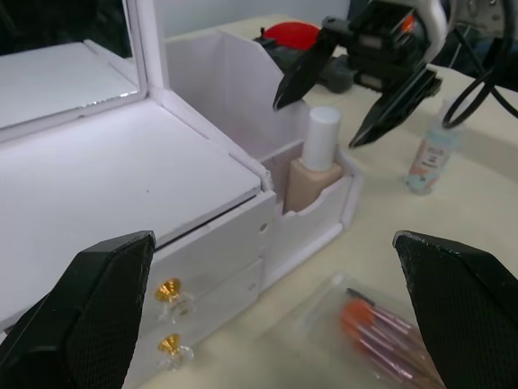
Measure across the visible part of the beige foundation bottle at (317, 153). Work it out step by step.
Actual span ≈ 7.4 cm
Opposite edges: (311, 202), (324, 107)
Span in pixels = √((324 - 311)² + (202 - 107)²) = 96 px
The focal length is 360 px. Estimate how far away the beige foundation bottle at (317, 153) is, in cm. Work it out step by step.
Depth = focal length · actual span / span in pixels = 360 · 7.4 / 96 = 27.8 cm
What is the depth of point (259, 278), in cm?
25.9
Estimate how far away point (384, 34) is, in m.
0.242
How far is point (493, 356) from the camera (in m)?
0.062
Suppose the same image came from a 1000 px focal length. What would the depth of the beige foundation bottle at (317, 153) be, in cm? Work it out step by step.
Depth = focal length · actual span / span in pixels = 1000 · 7.4 / 96 = 77.1 cm
